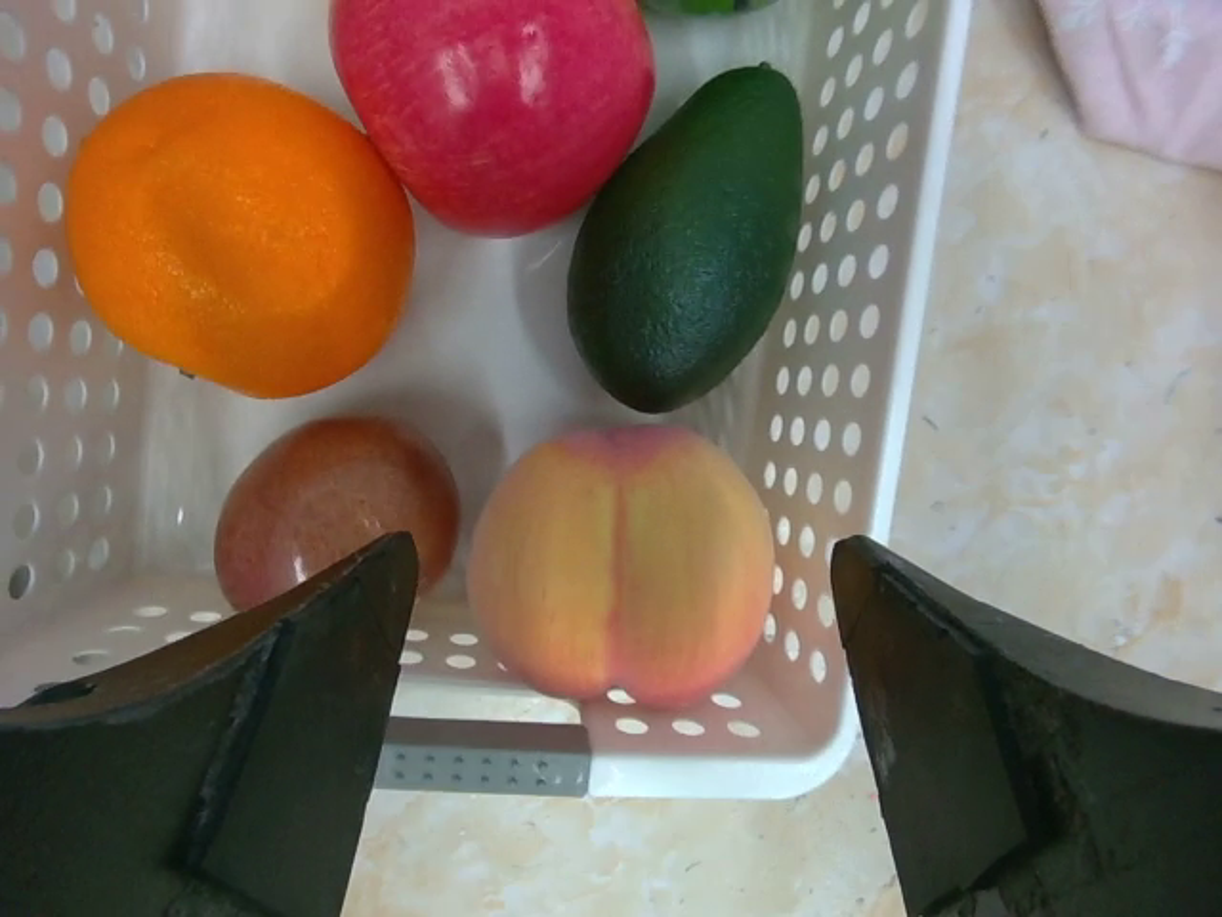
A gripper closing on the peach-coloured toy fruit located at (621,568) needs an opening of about 3.1 in.
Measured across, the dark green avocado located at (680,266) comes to 2.2 in.
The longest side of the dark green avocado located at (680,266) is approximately 3.5 in.
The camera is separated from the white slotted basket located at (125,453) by 8.3 in.
